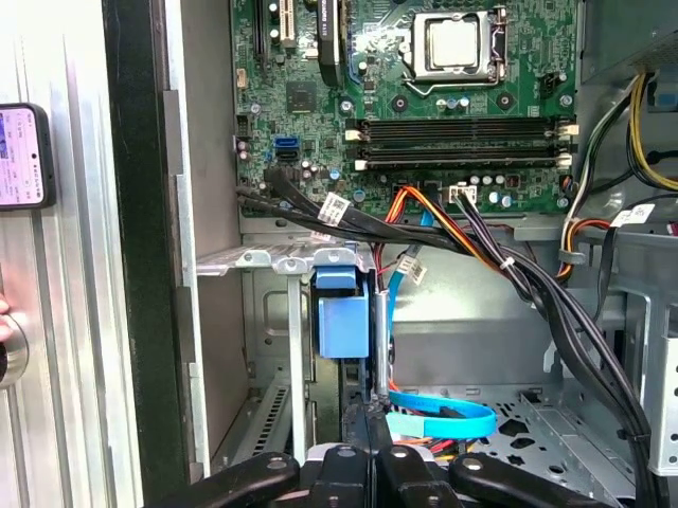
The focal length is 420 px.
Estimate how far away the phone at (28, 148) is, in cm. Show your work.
True size: about 8.0 cm
Opposite edges: (28, 103), (28, 209)
Apparent size = 209 - 103 = 106 px
Distance from the camera = focal length * true size / apparent size = 420 * 8.0 / 106 = 31.7 cm
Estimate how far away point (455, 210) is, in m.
0.299
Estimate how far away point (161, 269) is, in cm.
16.0
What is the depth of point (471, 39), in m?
0.290
